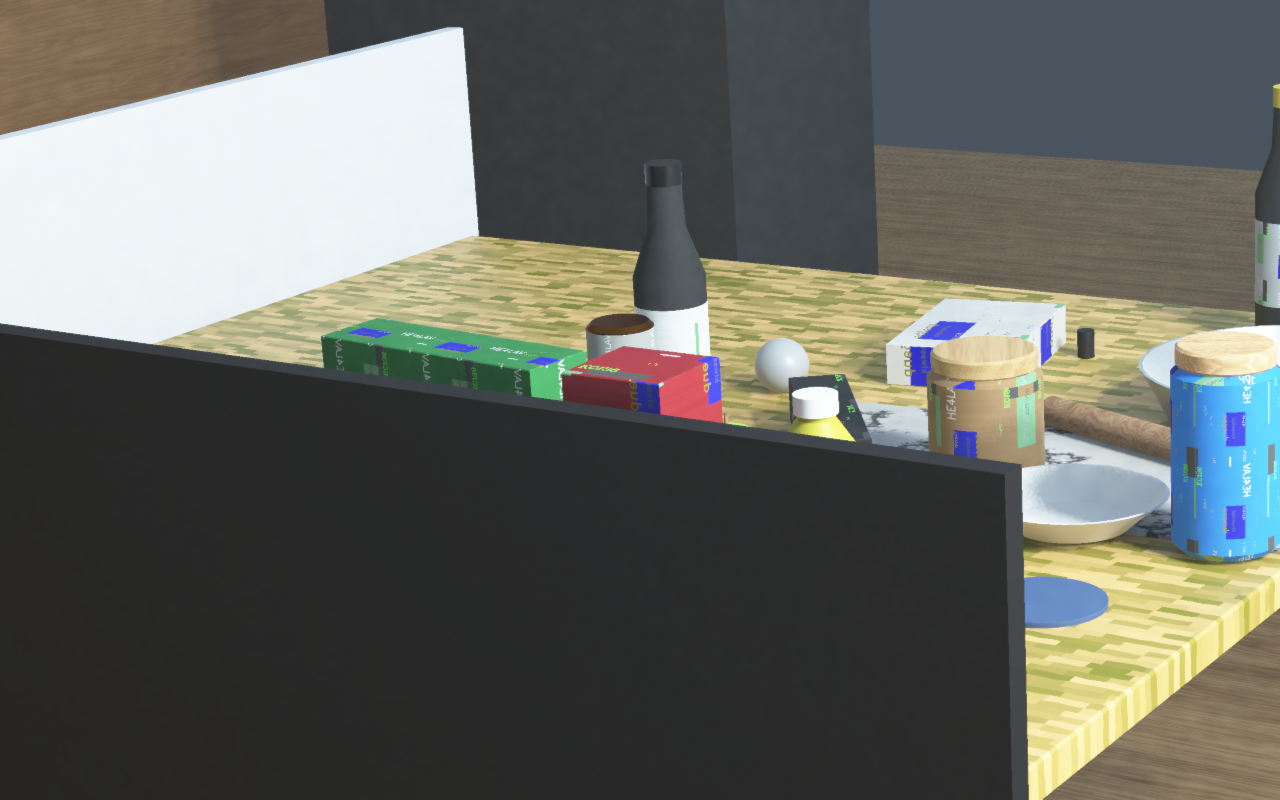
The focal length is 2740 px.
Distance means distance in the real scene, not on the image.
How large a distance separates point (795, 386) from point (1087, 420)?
24.1 cm

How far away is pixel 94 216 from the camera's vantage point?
260.4cm

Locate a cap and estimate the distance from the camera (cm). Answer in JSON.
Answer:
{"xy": [1085, 343], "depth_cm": 242.7}

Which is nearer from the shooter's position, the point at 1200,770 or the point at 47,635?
the point at 47,635

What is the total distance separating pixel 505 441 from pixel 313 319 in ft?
3.518

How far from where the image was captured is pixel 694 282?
221.6cm

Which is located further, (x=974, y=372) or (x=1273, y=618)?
(x=1273, y=618)

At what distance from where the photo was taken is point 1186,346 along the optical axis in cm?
188.5

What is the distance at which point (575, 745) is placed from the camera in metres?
1.735

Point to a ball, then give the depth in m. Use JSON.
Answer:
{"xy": [780, 363], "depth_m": 2.357}

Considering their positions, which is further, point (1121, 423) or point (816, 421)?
point (1121, 423)

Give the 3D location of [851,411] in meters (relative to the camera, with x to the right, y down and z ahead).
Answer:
(0.167, 0.009, 2.172)

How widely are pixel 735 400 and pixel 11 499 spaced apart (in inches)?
26.04

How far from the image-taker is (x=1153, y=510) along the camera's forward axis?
194.0 centimetres

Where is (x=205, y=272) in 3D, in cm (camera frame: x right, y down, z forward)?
(-43.3, -12.7, 273.5)

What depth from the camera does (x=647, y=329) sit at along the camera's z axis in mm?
2103

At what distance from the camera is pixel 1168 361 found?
2277mm

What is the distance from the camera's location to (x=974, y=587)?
1.531m

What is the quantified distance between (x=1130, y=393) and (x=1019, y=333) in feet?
0.393
